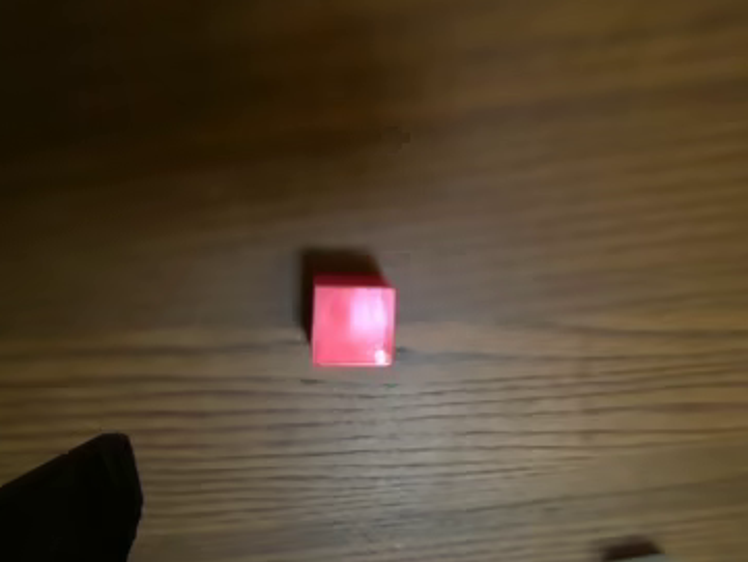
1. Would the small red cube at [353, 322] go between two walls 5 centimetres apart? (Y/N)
Y
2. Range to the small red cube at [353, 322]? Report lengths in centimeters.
22.2 centimetres
